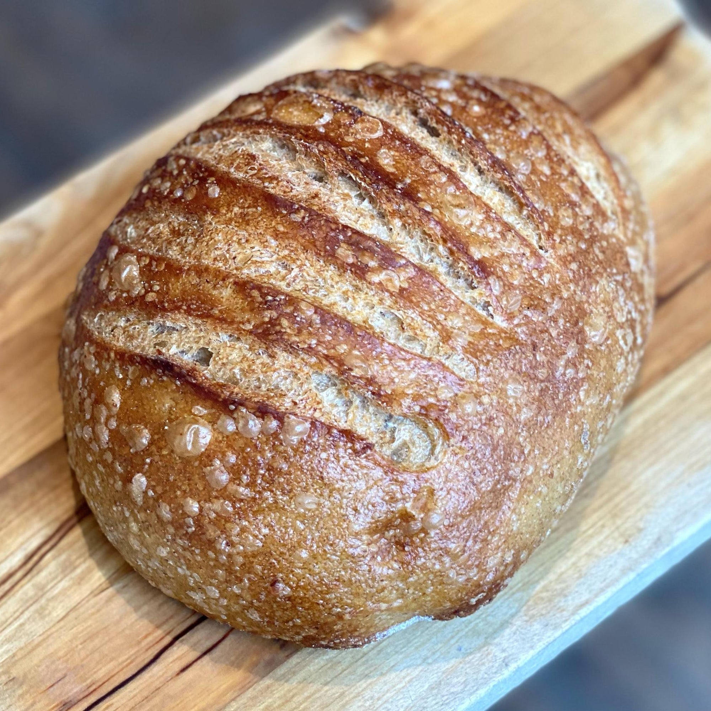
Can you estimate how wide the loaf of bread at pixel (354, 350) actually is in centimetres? about 17.9 cm
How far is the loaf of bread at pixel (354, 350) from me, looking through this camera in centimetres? about 40.2 cm
